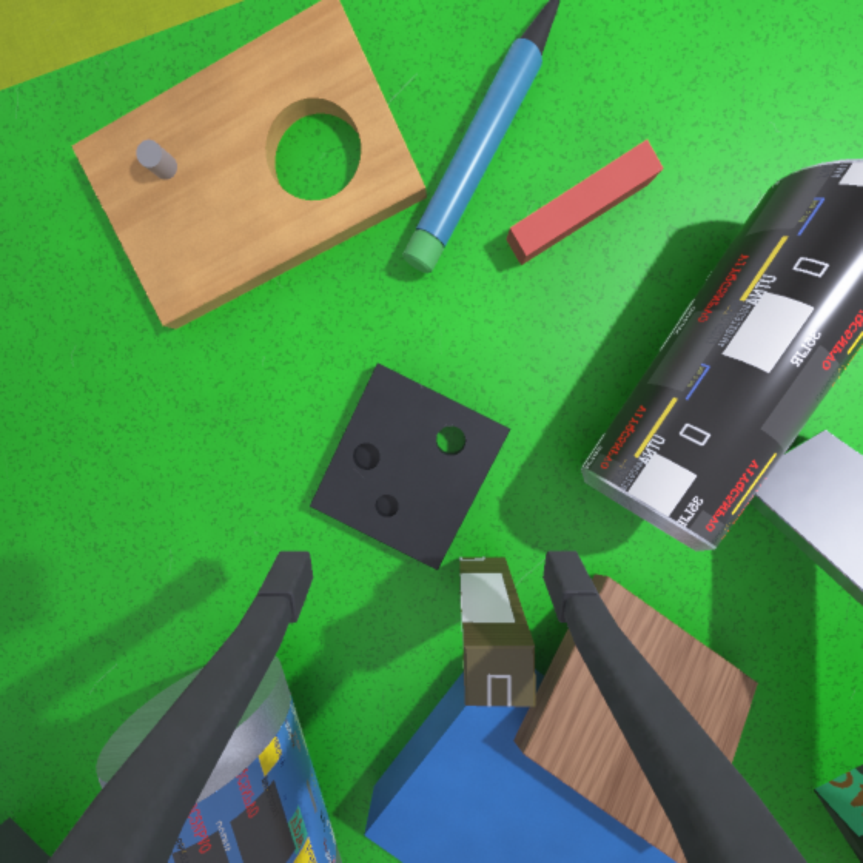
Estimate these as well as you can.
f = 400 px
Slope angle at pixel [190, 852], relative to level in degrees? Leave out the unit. 17
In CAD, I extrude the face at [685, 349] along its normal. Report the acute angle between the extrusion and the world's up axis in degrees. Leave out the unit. 69
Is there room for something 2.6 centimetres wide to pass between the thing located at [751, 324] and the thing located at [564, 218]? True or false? true
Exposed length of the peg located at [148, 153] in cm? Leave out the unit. 0.9
